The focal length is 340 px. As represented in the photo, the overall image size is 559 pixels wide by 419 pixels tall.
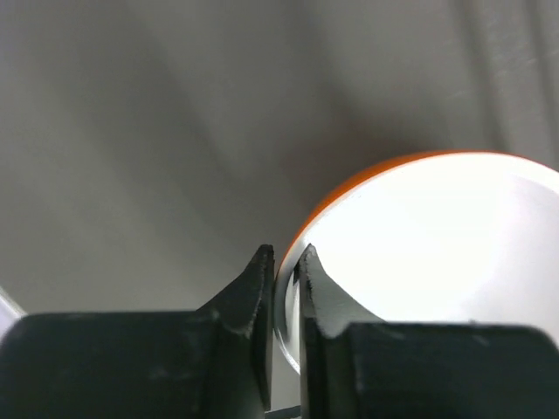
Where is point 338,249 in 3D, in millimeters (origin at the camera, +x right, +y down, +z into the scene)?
(25, 18, 157)

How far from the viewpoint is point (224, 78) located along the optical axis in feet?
0.479

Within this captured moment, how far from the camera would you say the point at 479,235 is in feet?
0.502

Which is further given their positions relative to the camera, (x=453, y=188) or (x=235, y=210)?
(x=235, y=210)

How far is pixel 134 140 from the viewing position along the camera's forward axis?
0.162 metres

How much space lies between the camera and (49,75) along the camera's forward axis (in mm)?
152

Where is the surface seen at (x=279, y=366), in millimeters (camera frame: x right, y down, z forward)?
(-3, 103, 225)

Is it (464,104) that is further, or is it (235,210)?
(235,210)

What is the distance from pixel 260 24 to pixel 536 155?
0.432 feet

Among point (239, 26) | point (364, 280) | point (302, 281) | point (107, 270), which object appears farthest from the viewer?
point (107, 270)

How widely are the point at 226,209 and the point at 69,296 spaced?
4.92 inches

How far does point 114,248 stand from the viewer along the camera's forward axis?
192 mm

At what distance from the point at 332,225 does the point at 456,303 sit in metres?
0.073

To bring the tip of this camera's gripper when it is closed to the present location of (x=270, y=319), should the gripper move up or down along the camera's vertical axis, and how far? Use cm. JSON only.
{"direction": "down", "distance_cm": 1.8}

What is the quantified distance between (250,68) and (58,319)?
5.14 inches

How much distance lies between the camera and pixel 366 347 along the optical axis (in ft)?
0.107

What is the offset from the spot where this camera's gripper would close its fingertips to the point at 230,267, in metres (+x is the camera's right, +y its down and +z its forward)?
(-0.031, 0.013, 0.042)

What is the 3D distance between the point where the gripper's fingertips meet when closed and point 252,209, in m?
0.035

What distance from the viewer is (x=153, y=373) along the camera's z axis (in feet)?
0.101

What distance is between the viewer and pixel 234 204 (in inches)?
6.81

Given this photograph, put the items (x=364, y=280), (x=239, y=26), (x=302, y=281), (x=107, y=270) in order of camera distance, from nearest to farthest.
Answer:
(x=302, y=281)
(x=239, y=26)
(x=364, y=280)
(x=107, y=270)

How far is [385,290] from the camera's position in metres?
0.167

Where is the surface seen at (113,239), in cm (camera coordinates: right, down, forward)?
(-9.5, 1.6, 19.0)

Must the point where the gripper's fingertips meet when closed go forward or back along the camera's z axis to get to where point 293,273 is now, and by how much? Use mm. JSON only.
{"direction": "back", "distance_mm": 25}

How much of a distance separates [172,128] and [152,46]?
0.115ft

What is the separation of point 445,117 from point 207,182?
113mm

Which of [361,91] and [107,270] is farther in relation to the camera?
[107,270]
